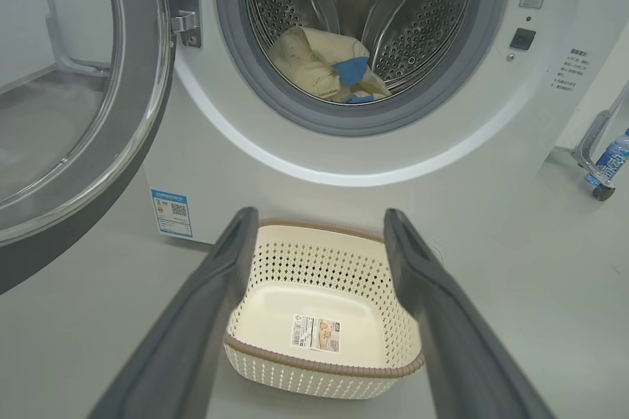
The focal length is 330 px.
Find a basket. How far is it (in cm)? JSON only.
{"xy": [321, 336], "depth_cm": 52.5}
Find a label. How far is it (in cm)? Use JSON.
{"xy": [170, 202], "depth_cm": 57.5}
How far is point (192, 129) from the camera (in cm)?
47.3
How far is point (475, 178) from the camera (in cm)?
45.7
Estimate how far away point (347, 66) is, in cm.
53.3
